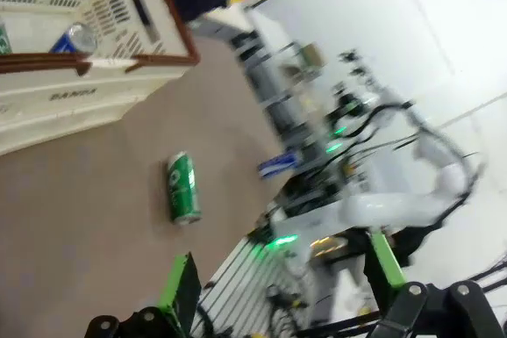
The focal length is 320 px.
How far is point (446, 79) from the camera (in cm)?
306.7
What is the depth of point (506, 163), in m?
3.066
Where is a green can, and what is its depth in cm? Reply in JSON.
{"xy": [182, 186], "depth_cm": 60.6}
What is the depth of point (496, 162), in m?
3.117
